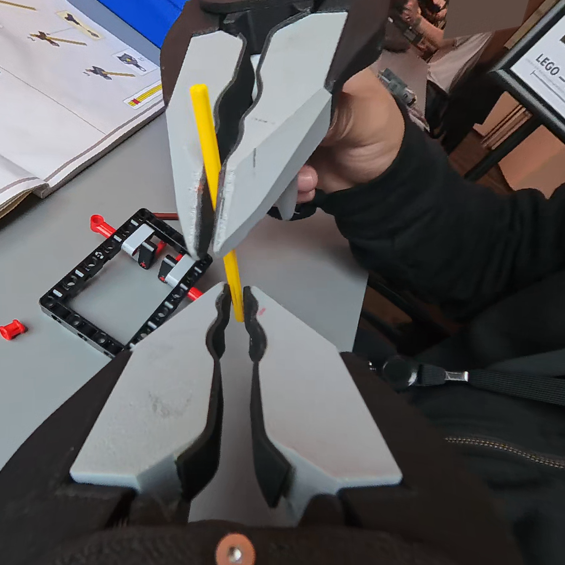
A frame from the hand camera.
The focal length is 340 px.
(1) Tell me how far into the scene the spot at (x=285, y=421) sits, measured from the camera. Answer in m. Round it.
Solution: approx. 0.07 metres
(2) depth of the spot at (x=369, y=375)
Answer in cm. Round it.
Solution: approx. 9 centimetres
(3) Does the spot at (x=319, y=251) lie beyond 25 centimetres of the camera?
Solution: yes
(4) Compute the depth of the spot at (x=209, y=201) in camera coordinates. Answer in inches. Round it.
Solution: approx. 4 inches
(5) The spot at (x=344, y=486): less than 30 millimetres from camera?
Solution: no
